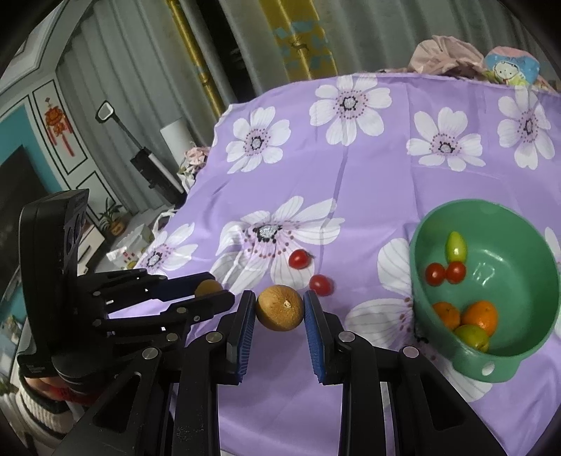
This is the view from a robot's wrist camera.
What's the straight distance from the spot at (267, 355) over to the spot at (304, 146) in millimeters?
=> Close to 563 millimetres.
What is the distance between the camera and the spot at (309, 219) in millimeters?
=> Close to 380 millimetres.
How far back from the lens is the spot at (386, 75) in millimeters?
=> About 421 millimetres from the camera.
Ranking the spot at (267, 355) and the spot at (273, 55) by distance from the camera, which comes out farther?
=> It would be the spot at (273, 55).
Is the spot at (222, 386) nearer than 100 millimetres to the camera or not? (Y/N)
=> N
